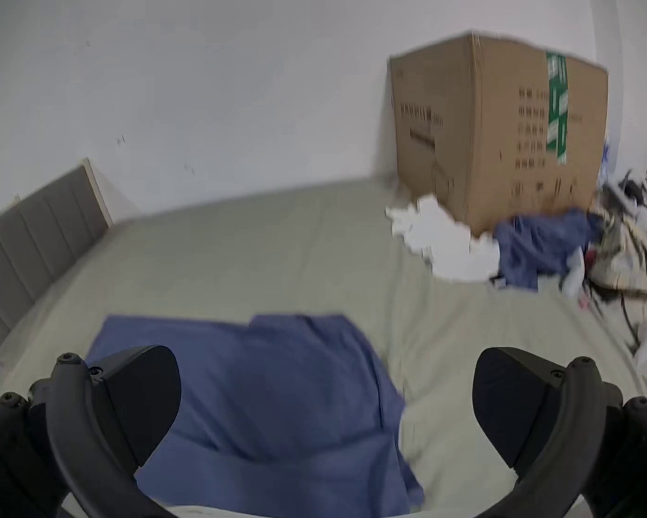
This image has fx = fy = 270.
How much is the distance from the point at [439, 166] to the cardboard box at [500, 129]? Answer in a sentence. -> The distance separating the point at [439, 166] and the cardboard box at [500, 129] is roughly 23.6 centimetres.
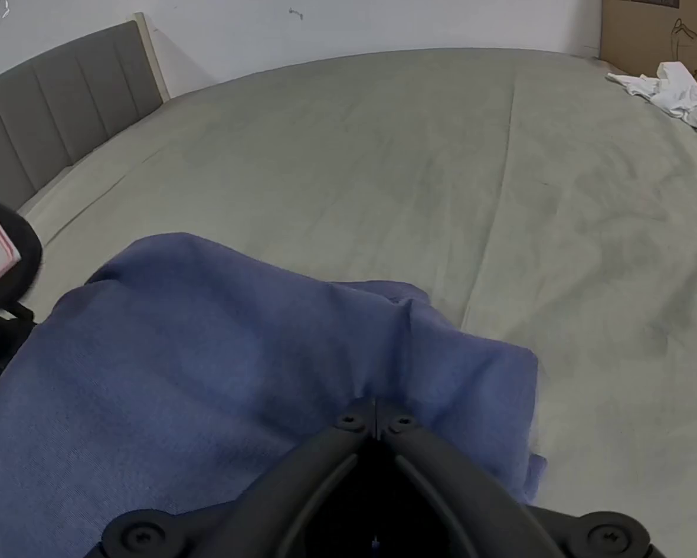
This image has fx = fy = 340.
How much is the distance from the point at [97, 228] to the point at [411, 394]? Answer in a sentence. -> The distance separating the point at [97, 228] and the point at [411, 394] is roughly 36.5 centimetres.
